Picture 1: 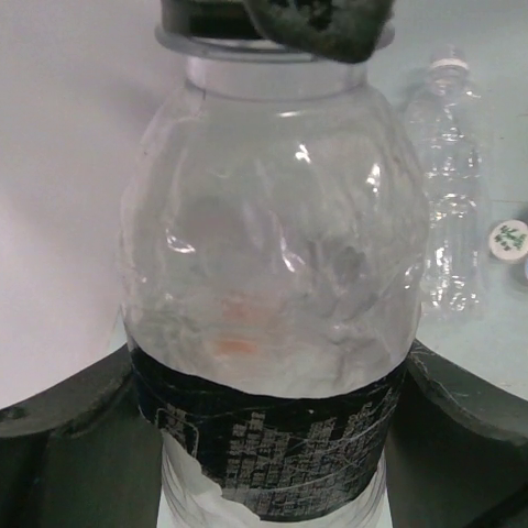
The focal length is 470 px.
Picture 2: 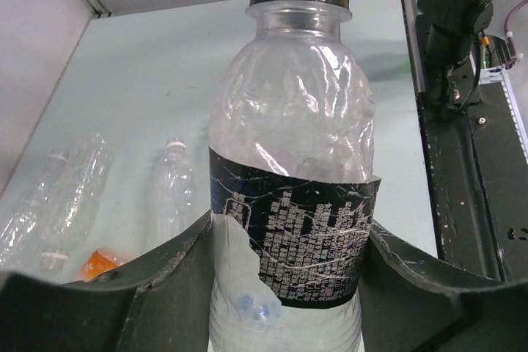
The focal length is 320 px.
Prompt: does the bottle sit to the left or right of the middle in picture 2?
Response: left

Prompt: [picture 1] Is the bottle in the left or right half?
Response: right

